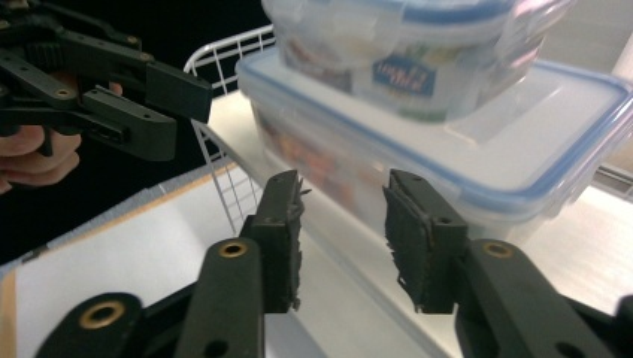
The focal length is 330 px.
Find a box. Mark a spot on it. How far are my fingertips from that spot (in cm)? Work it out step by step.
Where the fingertips would meet: at (341, 197), depth ~ 11.2 cm
Box: at (508, 160), depth ~ 12.1 cm
Forward = object depth - fingertip depth = 12.1 - 11.2 = 0.9 cm
Right of the fingertips ~ 6.3 cm
Down from the fingertips ~ -1.3 cm
Straight-line distance = sqrt(forward**2 + right**2 + down**2) = sqrt(0.9**2 + 6.3**2 + (-1.3)**2) = 6.5 cm
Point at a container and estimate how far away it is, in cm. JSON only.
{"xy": [424, 55], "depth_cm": 11.1}
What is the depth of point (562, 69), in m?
0.17
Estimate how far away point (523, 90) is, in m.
0.16
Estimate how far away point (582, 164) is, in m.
0.12
